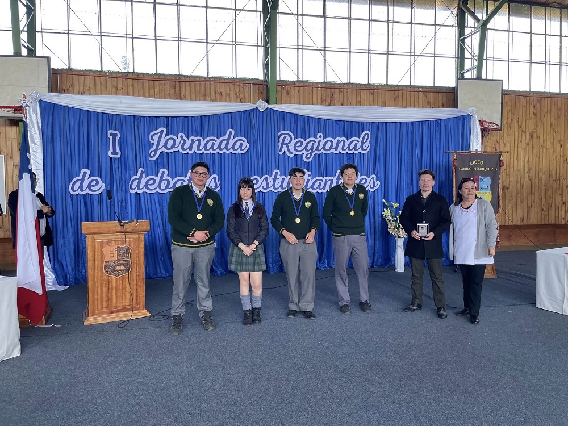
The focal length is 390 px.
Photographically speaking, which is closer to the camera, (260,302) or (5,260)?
(260,302)

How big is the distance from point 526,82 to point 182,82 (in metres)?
7.24

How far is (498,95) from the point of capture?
25.1ft

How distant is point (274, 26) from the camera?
6.94m

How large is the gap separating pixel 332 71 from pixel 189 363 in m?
6.54

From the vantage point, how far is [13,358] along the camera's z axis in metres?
2.88

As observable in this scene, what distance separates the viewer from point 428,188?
3857 millimetres

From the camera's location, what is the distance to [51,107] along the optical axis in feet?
17.1

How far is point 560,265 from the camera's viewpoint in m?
3.98

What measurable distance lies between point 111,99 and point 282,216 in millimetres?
3171

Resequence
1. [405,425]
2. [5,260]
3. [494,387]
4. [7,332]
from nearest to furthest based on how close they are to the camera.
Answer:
1. [405,425]
2. [494,387]
3. [7,332]
4. [5,260]

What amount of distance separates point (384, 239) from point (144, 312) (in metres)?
4.06

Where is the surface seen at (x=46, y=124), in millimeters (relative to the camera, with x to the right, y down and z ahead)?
(-3147, -1177, 5203)

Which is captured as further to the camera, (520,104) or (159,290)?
(520,104)

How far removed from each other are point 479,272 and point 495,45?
6.90 m

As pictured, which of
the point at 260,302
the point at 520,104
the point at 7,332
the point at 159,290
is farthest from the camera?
the point at 520,104

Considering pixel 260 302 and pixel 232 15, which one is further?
pixel 232 15

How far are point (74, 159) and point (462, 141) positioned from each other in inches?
238

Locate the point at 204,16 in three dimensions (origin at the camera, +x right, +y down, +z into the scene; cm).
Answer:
(-150, -369, 739)

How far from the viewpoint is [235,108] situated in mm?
5859

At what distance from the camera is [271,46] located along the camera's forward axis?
6.93 meters

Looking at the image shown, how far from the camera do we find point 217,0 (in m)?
7.39

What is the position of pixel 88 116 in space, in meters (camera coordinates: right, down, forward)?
(-2.68, -1.32, 5.39)
